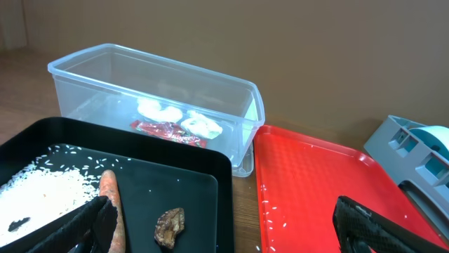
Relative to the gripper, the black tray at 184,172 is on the left.
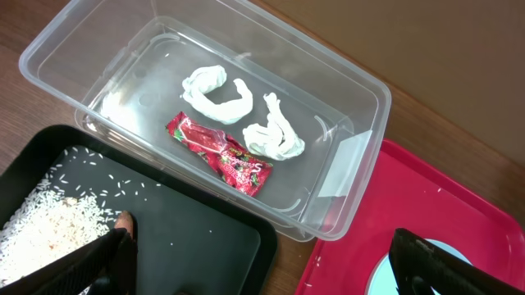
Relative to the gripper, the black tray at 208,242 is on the left.
